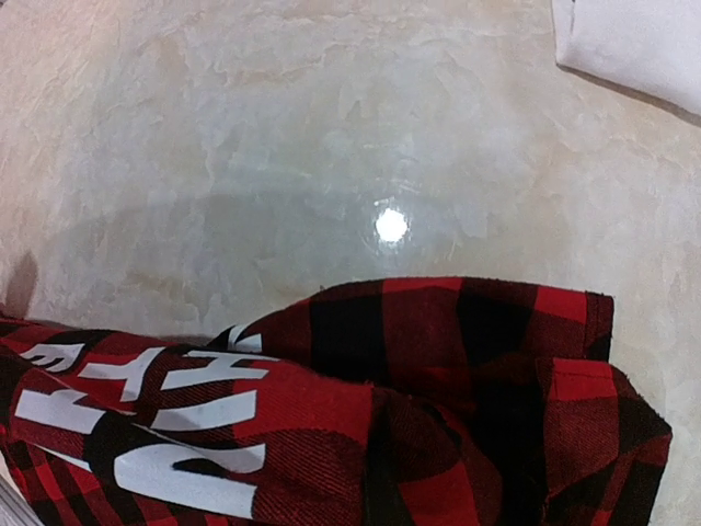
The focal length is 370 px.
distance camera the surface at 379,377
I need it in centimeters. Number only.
15.8
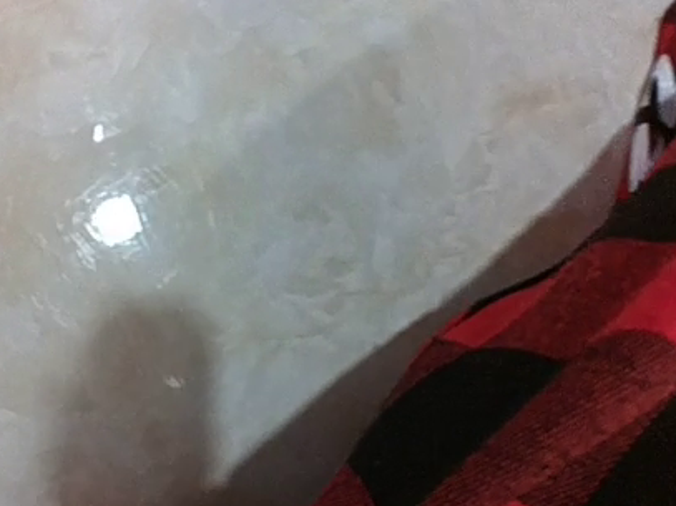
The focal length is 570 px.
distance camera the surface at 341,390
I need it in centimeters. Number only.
17.8
